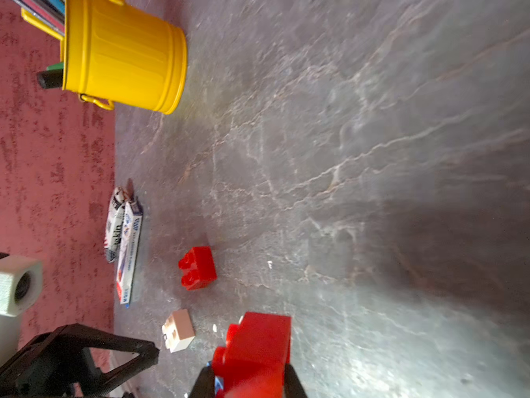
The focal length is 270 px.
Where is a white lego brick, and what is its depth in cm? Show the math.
Position in the image: (178, 331)
Endpoints: (163, 334), (192, 326)
Apparent size = sqrt((192 - 163)**2 + (334 - 326)**2) = 30 px
Physical size ~ 3.4 cm
Distance = focal length * physical size / apparent size = 270 * 3.4 / 30 = 30.6 cm
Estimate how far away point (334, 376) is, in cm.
15.2
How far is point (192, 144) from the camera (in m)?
0.29
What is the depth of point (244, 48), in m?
0.21
